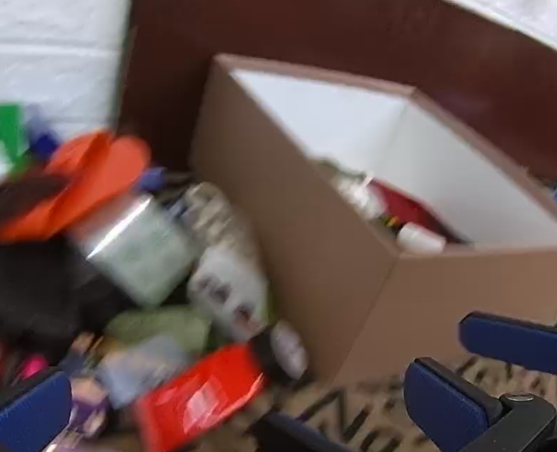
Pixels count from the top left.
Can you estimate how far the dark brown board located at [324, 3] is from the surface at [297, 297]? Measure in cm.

roughly 31.6 cm

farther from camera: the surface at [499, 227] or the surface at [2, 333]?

the surface at [499, 227]

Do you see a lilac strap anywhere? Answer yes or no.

no

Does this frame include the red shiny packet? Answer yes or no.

yes

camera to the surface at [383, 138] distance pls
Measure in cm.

roughly 64.1 cm

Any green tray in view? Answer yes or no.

no

